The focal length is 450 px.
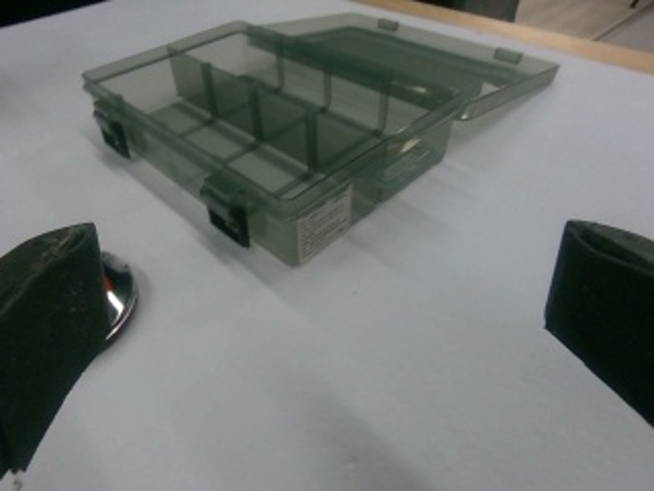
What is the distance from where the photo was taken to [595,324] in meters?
0.077

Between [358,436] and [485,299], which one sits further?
[485,299]

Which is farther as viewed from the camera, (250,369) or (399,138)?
(399,138)

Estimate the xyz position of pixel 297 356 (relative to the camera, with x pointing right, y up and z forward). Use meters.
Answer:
(-0.012, -0.044, 0.174)

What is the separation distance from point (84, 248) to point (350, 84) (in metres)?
0.253

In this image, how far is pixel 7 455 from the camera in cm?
5.7

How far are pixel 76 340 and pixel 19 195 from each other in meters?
0.233

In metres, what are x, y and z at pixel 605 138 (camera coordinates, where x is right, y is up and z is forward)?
(0.171, 0.066, 0.285)

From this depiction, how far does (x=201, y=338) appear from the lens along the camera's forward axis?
179mm

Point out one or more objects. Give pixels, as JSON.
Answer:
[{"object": "button", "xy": [119, 297]}]

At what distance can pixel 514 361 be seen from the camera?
171 mm

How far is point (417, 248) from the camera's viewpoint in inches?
8.54

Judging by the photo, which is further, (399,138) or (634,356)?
(399,138)

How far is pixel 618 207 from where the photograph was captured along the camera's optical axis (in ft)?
0.773

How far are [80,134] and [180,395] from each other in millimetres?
228

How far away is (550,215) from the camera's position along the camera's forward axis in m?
0.232

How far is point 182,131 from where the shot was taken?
29.8 cm

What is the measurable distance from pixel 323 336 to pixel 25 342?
130 mm
